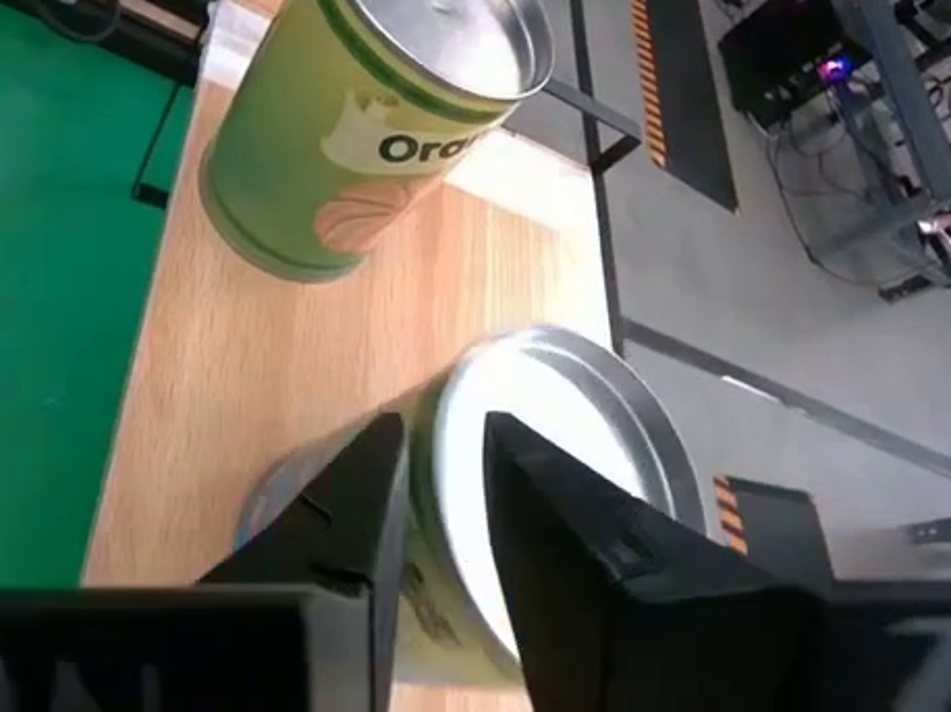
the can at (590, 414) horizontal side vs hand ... right
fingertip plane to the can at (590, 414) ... 2.6 cm
